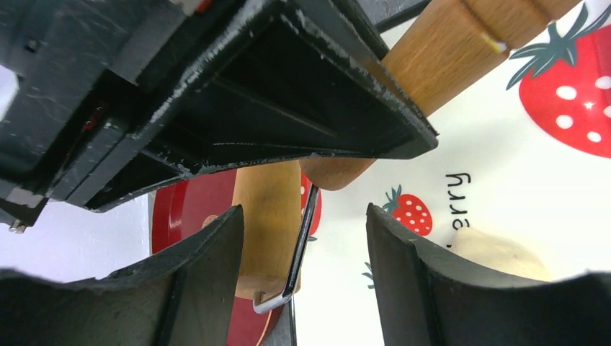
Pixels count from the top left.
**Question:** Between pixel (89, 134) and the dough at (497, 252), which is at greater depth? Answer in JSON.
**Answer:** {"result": "dough at (497, 252)"}

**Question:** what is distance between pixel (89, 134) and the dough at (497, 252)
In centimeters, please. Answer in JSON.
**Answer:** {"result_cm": 20.1}

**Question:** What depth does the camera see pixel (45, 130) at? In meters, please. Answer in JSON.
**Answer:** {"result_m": 0.075}

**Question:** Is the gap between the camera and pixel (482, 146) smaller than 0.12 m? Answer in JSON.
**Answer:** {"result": false}

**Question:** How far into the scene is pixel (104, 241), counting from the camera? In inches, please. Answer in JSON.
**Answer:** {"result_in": 21.1}

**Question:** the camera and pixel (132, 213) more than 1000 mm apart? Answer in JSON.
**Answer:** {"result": false}

